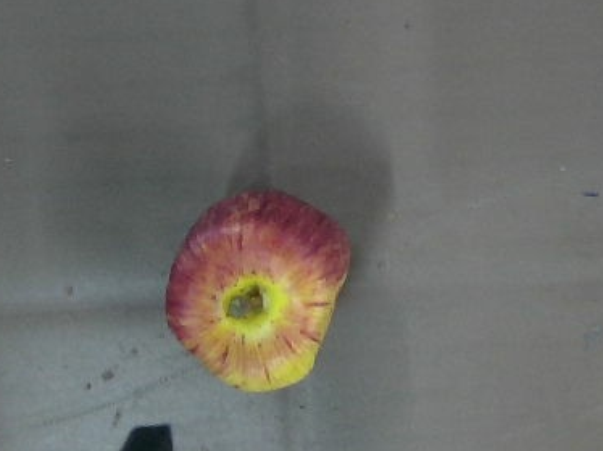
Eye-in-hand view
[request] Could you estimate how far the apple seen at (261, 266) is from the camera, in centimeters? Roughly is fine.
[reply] 25
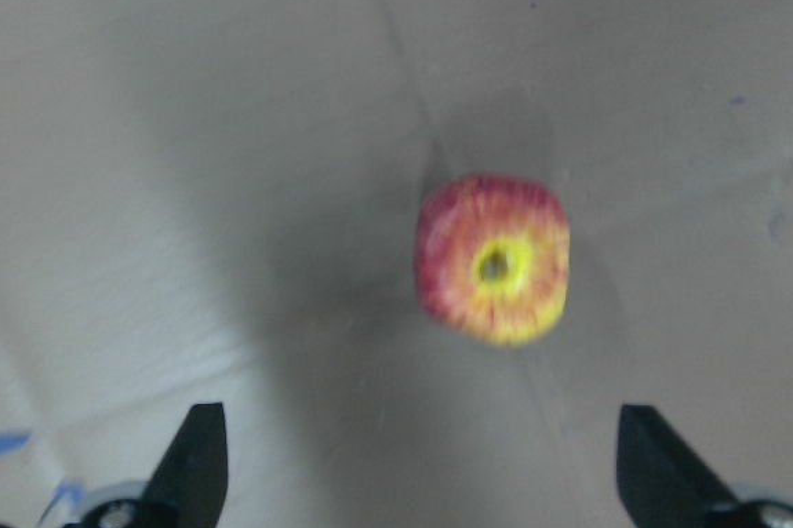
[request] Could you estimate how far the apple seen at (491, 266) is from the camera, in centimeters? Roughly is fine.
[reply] 27
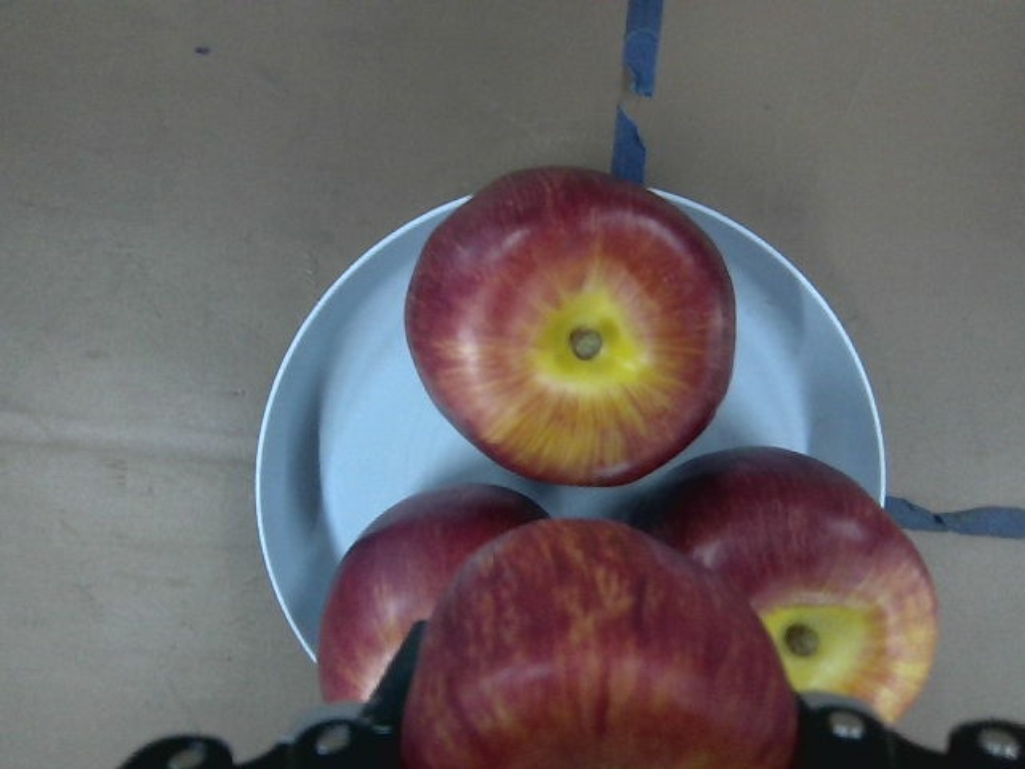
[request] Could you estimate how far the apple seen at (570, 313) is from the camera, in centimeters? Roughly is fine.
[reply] 16
